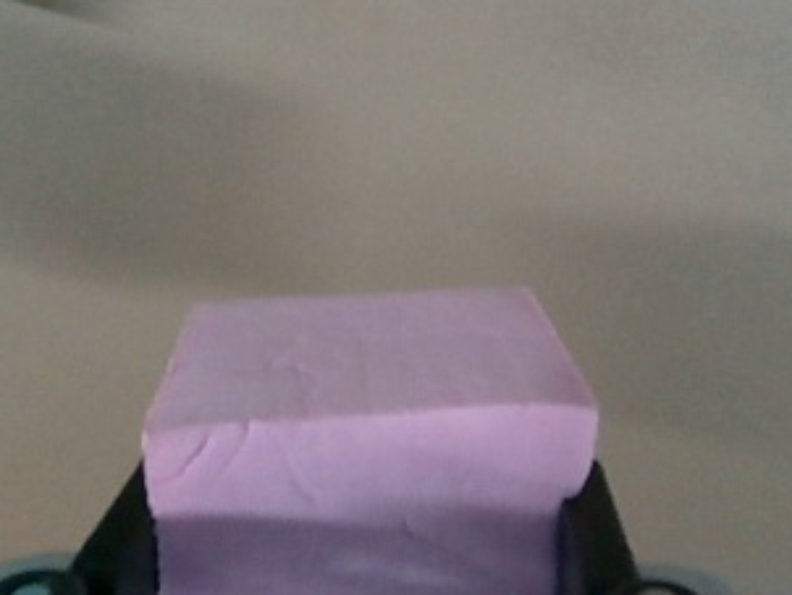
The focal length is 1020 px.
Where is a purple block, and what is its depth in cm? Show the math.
Pixel: (365, 457)
Edge pixels: (158, 530), (554, 530)
Size in the image = 554 - 158 = 396 px
True size ≈ 5.4 cm
Depth = focal length · true size / size in the image = 1020 · 5.4 / 396 = 13.9 cm
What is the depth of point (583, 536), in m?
0.13
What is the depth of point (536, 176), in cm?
32.1
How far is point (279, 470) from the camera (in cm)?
13.4
